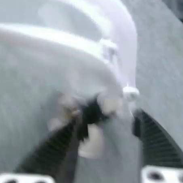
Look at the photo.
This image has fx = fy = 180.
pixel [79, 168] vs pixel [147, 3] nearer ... Pixel [79, 168].
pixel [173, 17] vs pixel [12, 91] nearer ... Pixel [12, 91].
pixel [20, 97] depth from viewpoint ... 263 mm.
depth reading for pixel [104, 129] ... 289 mm.
